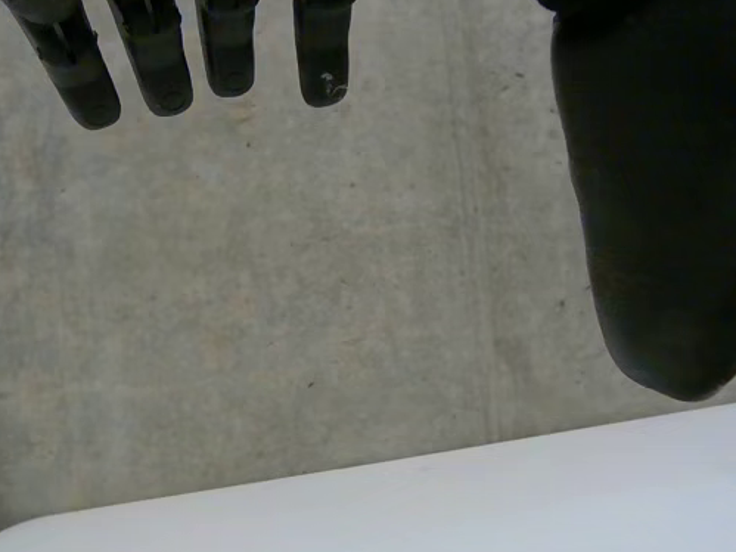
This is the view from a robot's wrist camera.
Am I right that pixel (696, 523) is closer to the camera than pixel (136, 360), or not?
Answer: Yes
What's the camera depth reading for pixel (494, 120) (cm)?
Answer: 68.6 cm
Guess how far pixel (8, 467) is from the lens. In cm, please.
Answer: 60.3 cm
Depth of pixel (189, 253) from the viewer (cm)?
Answer: 62.9 cm
Find the depth of pixel (58, 526). In cm, please.
Answer: 57.9 cm
Kindly provide the distance between pixel (58, 526) and pixel (136, 360). In cm, please.
Answer: 18.4 cm
Report the depth value at pixel (450, 390). In cm, please.
Answer: 68.4 cm
